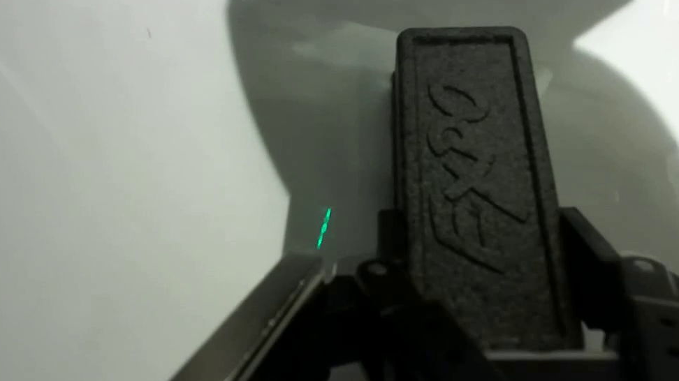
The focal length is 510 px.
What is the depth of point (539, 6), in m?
0.250
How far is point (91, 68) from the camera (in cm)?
22.6
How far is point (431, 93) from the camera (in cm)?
17.0
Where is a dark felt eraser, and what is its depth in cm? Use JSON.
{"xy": [480, 167], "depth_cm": 15.8}
